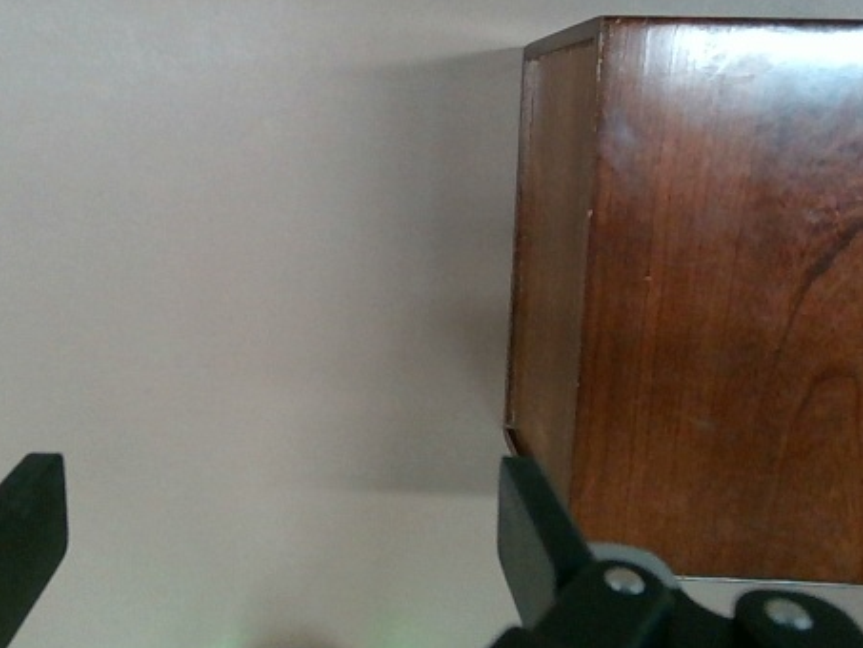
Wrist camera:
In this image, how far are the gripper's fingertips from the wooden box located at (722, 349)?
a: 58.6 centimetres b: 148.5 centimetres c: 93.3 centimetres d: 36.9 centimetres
d
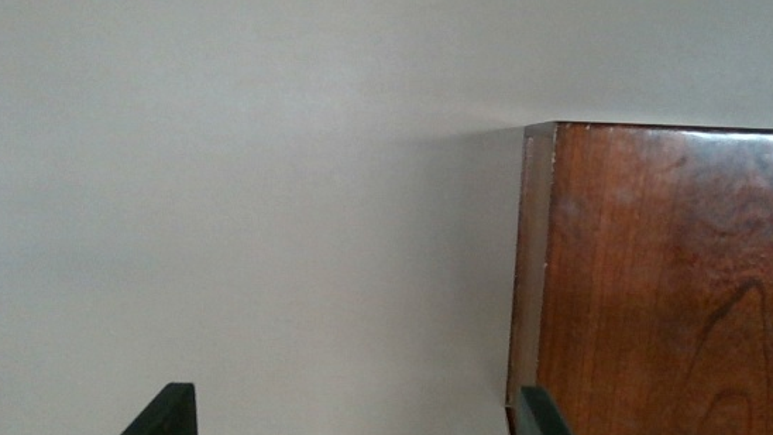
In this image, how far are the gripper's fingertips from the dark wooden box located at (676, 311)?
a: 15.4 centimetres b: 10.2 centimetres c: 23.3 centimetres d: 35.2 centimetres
d
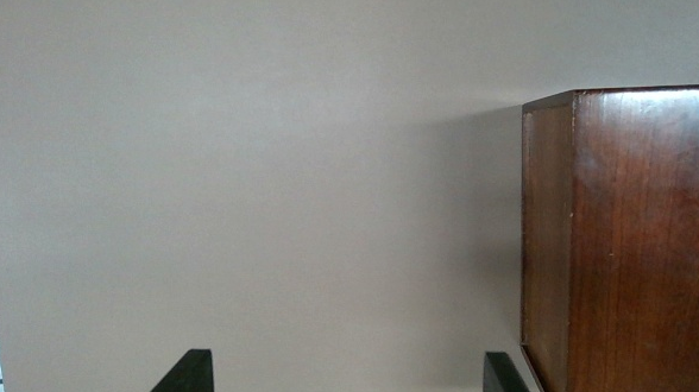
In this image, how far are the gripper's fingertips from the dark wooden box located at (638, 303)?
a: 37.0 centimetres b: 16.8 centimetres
a
